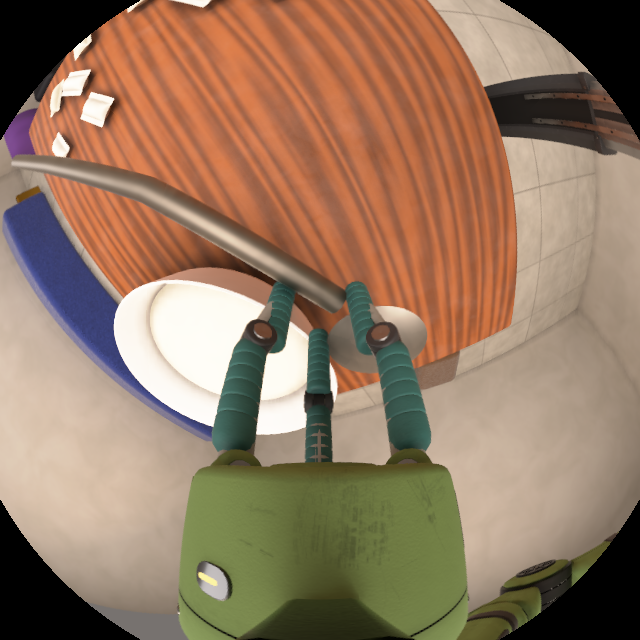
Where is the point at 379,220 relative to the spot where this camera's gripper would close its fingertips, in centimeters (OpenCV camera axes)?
(9.6, -15.9, 19.2)

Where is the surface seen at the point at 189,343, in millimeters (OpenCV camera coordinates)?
(-245, 44, 364)

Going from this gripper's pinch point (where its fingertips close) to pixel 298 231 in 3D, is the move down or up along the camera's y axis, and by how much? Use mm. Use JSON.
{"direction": "up", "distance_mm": 141}

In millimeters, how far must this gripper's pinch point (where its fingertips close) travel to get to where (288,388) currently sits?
380

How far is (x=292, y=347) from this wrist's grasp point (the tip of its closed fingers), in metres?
0.264

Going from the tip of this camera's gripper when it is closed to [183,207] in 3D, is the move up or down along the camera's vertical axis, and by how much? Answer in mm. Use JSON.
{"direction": "up", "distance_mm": 54}

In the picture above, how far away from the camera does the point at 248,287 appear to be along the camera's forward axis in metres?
0.268

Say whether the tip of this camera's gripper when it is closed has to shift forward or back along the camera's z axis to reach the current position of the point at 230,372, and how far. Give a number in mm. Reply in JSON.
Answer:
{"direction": "back", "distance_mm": 60}

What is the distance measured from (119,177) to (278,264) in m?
0.111

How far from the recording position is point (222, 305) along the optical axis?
32.3 cm

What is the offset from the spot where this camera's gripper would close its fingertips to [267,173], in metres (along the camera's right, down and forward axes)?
(-0.078, -0.217, 0.143)

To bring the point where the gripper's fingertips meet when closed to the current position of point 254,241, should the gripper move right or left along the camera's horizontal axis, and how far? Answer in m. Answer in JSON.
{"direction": "left", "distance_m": 0.032}

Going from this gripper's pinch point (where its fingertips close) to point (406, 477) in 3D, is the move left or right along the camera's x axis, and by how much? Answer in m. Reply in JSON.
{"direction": "right", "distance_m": 0.016}

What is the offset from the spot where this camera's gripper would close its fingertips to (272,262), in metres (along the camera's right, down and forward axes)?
(-0.024, -0.027, -0.024)

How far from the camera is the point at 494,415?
139.6 cm

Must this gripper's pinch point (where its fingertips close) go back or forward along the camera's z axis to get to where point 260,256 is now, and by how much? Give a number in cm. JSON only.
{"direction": "back", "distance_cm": 2.6}

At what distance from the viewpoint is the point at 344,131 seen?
23.3 centimetres

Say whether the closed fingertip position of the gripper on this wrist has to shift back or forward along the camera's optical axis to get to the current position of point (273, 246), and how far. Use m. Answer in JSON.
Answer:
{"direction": "back", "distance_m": 0.023}
